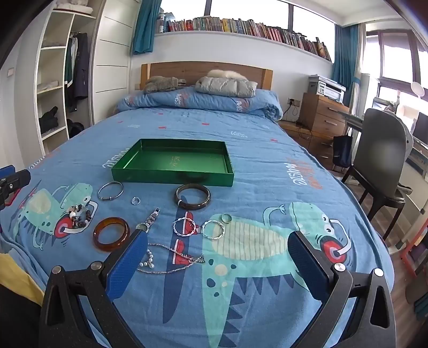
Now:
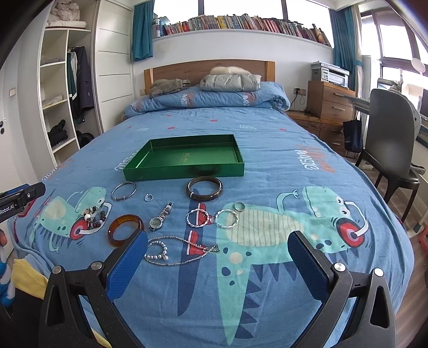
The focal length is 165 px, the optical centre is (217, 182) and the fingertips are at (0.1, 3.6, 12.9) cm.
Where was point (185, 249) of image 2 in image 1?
[171, 258]
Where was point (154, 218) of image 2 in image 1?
[141, 223]
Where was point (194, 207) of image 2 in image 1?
[181, 215]
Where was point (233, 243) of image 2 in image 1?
[218, 255]
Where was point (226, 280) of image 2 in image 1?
[211, 291]
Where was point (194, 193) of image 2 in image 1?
[181, 201]
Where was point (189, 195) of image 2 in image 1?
[177, 202]
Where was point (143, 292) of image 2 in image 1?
[129, 299]
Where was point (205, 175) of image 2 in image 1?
[193, 182]
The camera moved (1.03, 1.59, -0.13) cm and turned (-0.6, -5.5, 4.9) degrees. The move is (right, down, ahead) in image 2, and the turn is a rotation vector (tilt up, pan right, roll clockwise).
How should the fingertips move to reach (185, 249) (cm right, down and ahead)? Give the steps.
Match in image 1: (171, 258)
Lens distortion: too large to triangulate
Depth by eye ≈ 23.4 cm
Right of the camera ≈ -4.9 cm
Down from the camera ≈ 10.1 cm
Offset = (right, down, depth) − fingertips = (-4.9, 10.1, 23.4) − (0.1, 3.6, 12.9) = (-5.0, 6.5, 10.5) cm
Would closing now pinch that exact spot? no
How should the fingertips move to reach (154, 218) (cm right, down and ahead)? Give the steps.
Match in image 1: (141, 223)
Lens distortion: too large to triangulate
Depth by eye ≈ 28.1 cm
Right of the camera ≈ -11.5 cm
Down from the camera ≈ 6.4 cm
Offset = (right, down, depth) − fingertips = (-11.5, 6.4, 28.1) − (0.1, 3.6, 12.9) = (-11.6, 2.8, 15.2) cm
Would closing now pinch that exact spot? no
